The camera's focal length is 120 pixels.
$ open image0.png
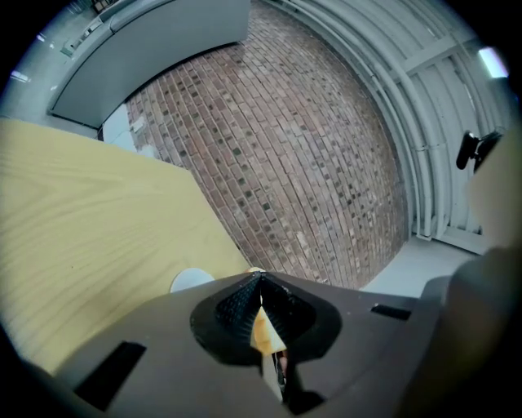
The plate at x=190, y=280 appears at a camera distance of 19cm.
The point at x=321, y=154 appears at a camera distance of 78cm.
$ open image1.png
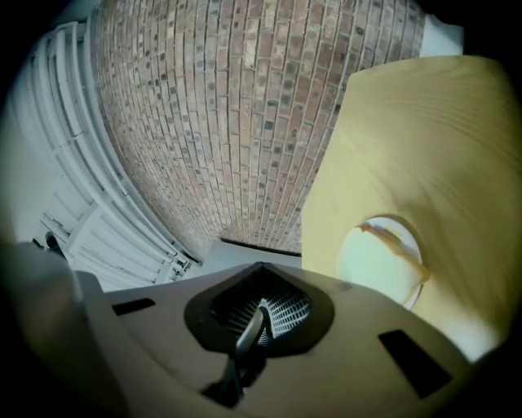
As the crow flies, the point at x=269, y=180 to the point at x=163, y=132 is 80cm.
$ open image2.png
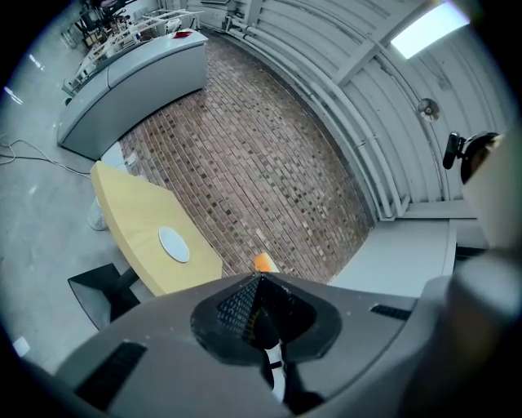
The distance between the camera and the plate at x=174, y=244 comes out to 42cm.
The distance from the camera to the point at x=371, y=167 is 115cm.
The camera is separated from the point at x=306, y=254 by 121cm.
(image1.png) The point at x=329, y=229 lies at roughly 31cm from the camera.
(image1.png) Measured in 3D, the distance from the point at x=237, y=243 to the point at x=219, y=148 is 133cm.
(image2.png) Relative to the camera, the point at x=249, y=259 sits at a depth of 108cm.
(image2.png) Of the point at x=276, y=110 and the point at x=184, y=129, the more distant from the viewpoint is the point at x=276, y=110.
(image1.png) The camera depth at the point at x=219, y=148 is 68cm.
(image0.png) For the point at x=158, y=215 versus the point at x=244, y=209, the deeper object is the point at x=244, y=209.
